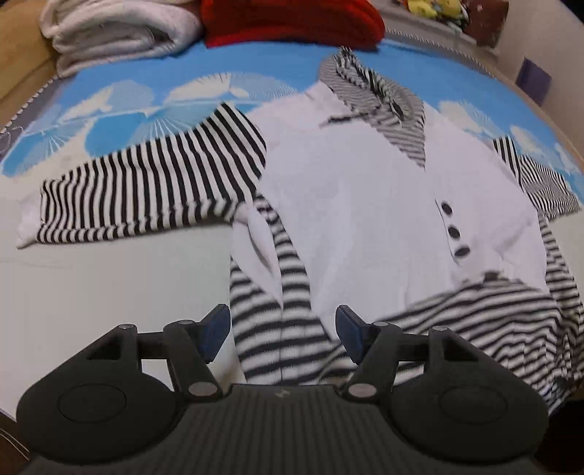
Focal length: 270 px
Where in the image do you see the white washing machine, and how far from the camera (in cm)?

There isn't a white washing machine in this view.

Distance from camera to the point at [125, 112] minus distance to the point at [314, 252]: what is it? Reply in plain English.

About 15.6 cm further away.

Where in the image can you see a bed?

[91, 292]

Estimate the camera's range to the point at [497, 235]. Reply in plain English.

Its depth is about 29.9 cm.

